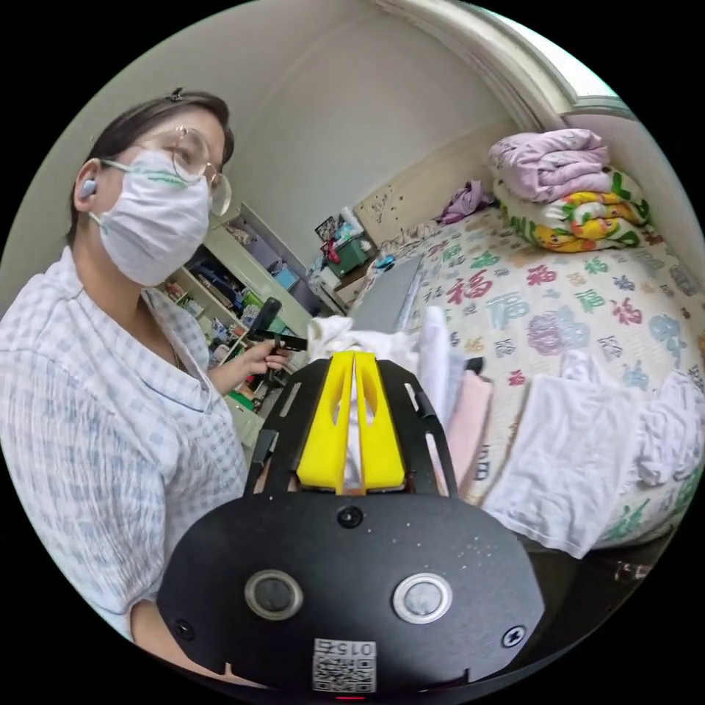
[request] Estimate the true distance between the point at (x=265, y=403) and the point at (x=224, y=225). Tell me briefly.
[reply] Approximately 8.3ft.
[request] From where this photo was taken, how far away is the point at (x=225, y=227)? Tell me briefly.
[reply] Approximately 7.2ft.
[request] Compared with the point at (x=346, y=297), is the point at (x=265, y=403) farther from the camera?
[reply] Yep
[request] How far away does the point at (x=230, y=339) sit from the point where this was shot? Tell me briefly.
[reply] About 7.7ft from the camera.
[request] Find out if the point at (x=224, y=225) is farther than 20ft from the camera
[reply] Nope
